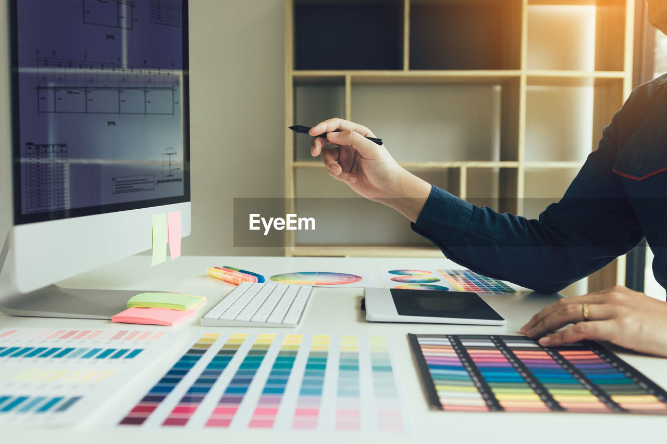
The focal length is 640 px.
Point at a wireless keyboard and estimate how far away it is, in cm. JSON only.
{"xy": [260, 306], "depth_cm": 85.8}
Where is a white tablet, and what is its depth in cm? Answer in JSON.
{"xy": [428, 306], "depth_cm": 85.6}
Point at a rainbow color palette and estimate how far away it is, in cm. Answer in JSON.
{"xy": [276, 385], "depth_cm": 62.3}
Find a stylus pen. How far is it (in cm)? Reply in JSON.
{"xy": [324, 134], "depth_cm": 102.6}
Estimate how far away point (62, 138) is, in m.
0.798
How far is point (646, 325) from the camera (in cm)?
70.5
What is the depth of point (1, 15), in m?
0.723
